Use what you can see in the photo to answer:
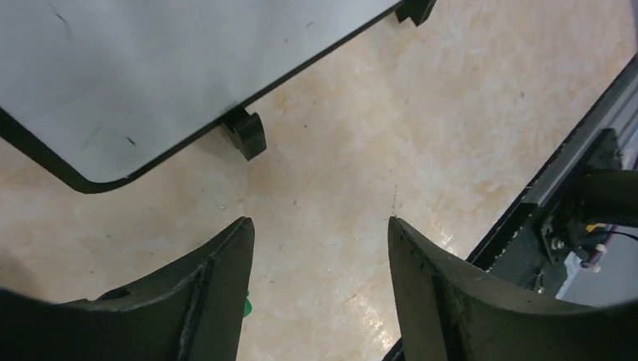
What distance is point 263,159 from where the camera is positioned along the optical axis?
215 mm

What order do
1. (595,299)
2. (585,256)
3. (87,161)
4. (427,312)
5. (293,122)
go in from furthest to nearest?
1. (595,299)
2. (585,256)
3. (293,122)
4. (87,161)
5. (427,312)

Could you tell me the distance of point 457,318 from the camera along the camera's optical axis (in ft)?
0.25

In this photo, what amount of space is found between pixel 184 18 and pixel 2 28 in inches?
1.83

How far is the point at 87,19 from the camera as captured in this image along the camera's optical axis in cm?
9.0

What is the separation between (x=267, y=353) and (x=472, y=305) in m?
0.19

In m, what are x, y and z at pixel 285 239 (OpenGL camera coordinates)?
(-0.022, -0.037, -0.226)

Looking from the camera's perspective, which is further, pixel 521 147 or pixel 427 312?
pixel 521 147

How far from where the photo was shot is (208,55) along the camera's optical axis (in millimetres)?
132

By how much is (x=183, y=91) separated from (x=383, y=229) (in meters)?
0.18

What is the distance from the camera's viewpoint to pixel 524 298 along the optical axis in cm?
8.0

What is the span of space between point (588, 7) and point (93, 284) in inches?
21.73

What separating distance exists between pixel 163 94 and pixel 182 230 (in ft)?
0.29

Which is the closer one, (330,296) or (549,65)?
(330,296)

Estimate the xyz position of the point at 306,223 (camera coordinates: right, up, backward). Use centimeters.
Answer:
(-0.8, -2.8, -23.4)

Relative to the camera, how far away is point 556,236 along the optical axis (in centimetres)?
38.4

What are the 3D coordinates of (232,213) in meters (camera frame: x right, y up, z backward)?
(-0.050, -0.019, -0.207)

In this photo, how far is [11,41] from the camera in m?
0.08

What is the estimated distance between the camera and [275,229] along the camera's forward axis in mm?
222

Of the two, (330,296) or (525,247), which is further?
(525,247)

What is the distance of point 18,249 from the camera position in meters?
0.16

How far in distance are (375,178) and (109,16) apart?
0.649ft

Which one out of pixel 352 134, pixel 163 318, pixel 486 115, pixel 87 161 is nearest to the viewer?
pixel 163 318
